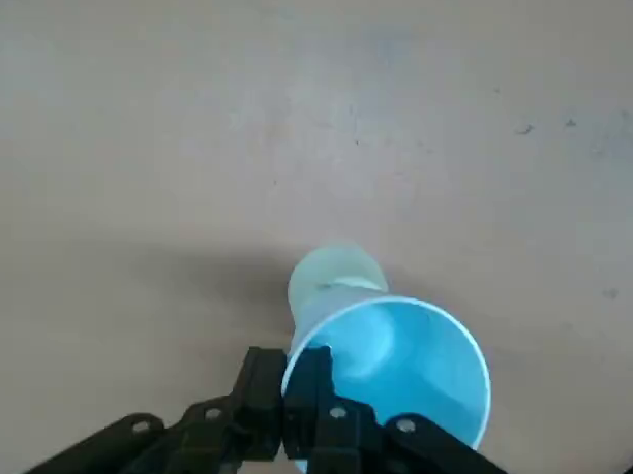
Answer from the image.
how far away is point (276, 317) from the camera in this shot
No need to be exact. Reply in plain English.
That's 31cm.
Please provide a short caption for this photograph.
A black gripper holds a light blue cup beside a pale green object above a plain, marked surface.
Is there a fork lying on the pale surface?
No, there is no fork.
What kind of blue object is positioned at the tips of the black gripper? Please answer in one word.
Cup
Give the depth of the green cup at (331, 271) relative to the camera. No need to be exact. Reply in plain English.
29cm, roughly.
